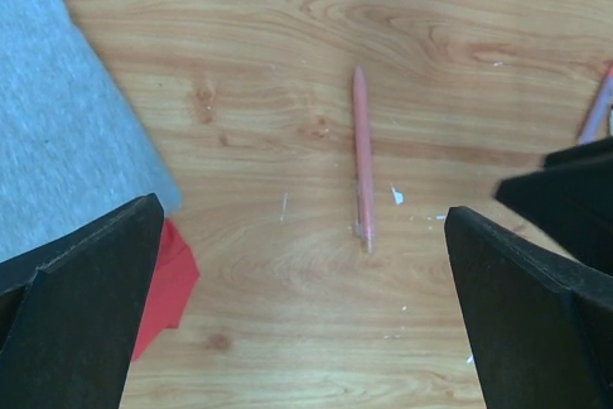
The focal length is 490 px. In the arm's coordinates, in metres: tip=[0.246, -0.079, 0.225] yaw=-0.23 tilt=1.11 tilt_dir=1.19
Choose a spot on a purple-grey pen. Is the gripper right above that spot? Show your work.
Purple-grey pen: at (597, 114)
Going straight down, the gripper lands at: (218, 236)
Gap right in the image ~ 0.343 m
Gap up in the image ~ 0.123 m
Image right, in the arm's axes = (cos(yaw), sin(yaw)) = (cos(-0.23), sin(-0.23)) = (0.974, -0.228)
Image up, in the arm's axes = (-sin(yaw), cos(yaw)) = (0.228, 0.974)
Move = gap right * image right + gap up * image up = 0.343 * (0.974, -0.228) + 0.123 * (0.228, 0.974) = (0.362, 0.042) m
New position = tip + move = (0.246, -0.079) + (0.362, 0.042) = (0.608, -0.037) m
Distance to move = sqrt(0.362**2 + 0.042**2) = 0.364 m
Lined up (within 0.02 m)? 0.364 >= 0.02, so no
